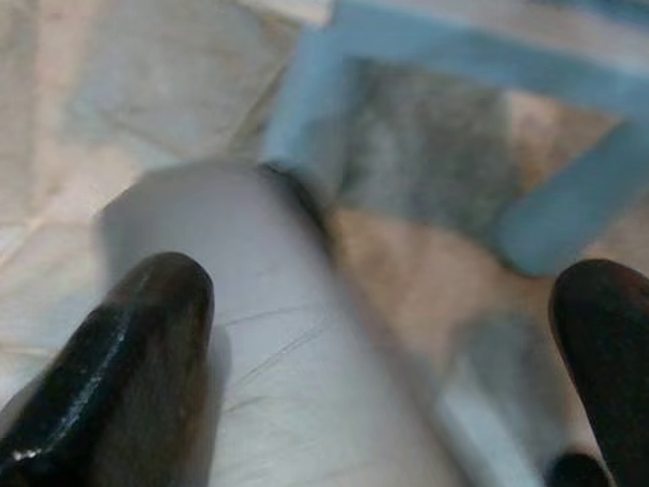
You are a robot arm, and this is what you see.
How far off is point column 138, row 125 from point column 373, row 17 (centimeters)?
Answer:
34.1 centimeters
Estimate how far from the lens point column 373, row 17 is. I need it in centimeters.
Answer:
28.2 centimeters
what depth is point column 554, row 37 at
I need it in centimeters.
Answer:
29.2 centimeters
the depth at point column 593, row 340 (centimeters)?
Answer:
8.5 centimeters
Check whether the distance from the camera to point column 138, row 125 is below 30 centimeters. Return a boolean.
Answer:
false
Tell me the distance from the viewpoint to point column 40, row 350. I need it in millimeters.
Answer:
473 millimeters
